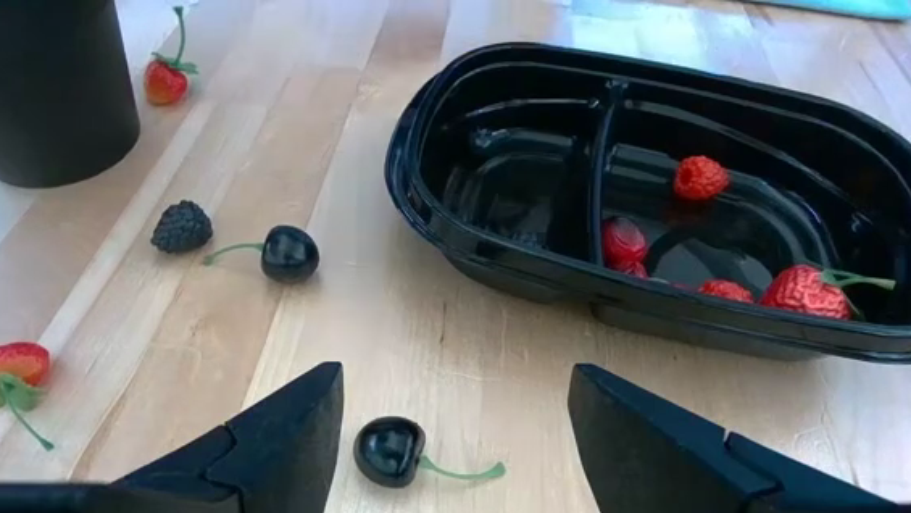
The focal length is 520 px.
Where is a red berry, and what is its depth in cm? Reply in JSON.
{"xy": [700, 183], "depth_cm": 27.1}
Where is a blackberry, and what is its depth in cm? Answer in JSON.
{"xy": [184, 233], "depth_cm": 23.9}
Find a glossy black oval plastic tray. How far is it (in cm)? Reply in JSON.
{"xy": [545, 134], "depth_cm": 29.6}
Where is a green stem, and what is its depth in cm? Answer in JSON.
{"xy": [495, 473], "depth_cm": 19.5}
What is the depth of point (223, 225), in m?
0.259
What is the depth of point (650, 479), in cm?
7.6
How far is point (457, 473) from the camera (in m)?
0.194
